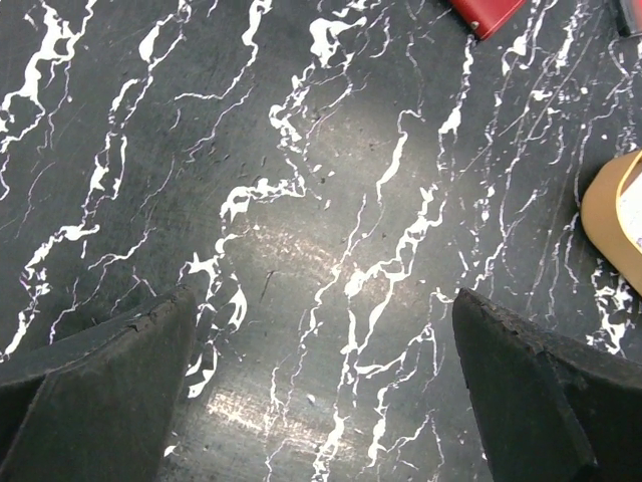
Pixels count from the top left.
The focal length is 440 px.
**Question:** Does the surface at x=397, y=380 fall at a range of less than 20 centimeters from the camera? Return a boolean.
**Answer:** False

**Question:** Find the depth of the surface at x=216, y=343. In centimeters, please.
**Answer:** 29.9 centimeters

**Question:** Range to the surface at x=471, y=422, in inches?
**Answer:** 13.6 inches

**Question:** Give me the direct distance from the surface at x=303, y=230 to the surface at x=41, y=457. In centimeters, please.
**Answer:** 25.8 centimeters

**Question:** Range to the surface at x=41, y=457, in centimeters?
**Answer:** 7.0 centimeters

